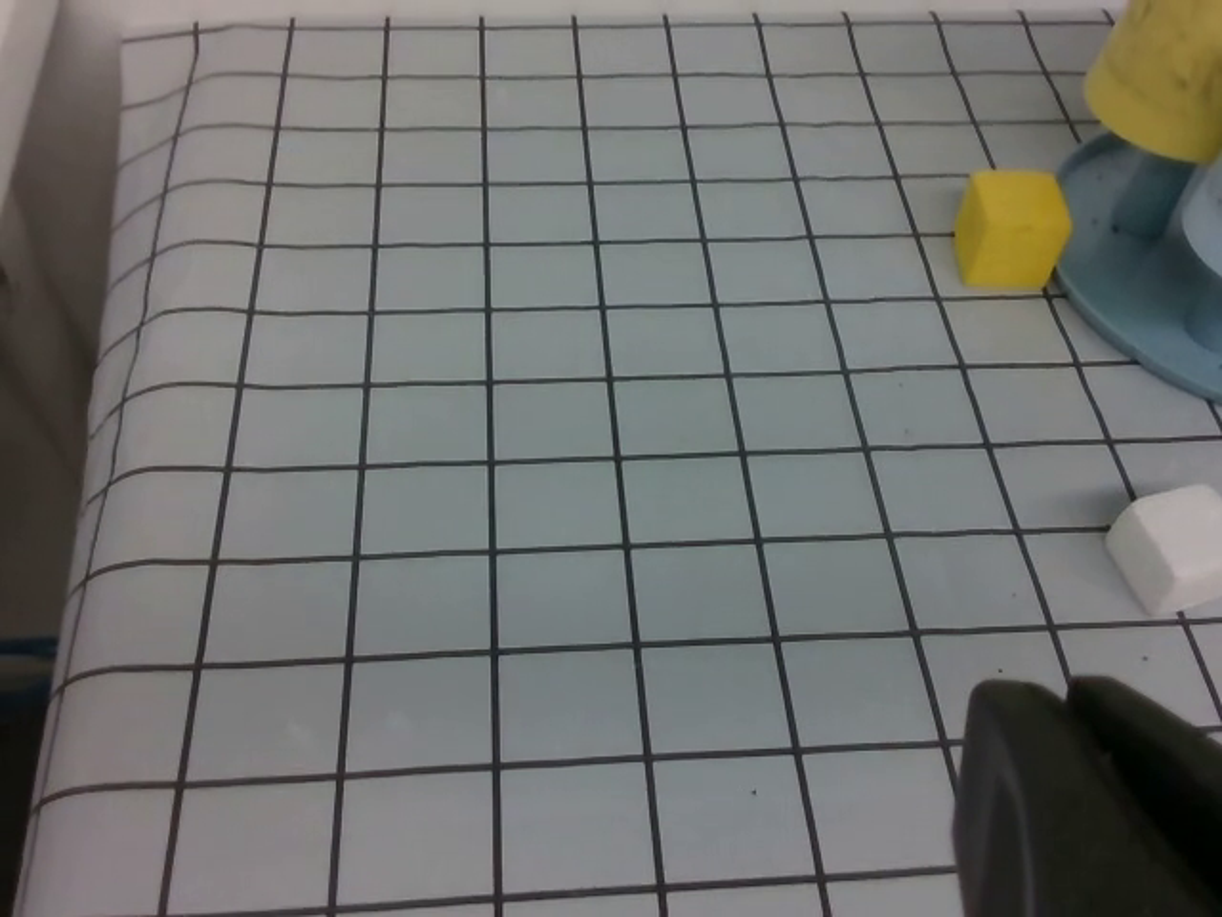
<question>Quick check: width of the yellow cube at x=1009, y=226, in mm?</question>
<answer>That'd be about 54 mm.</answer>
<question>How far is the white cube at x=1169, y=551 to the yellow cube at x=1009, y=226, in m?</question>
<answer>0.172 m or so.</answer>
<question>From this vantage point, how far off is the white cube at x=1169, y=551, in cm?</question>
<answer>That's 43.5 cm.</answer>
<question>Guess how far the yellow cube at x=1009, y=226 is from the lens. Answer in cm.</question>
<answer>Roughly 53.0 cm.</answer>
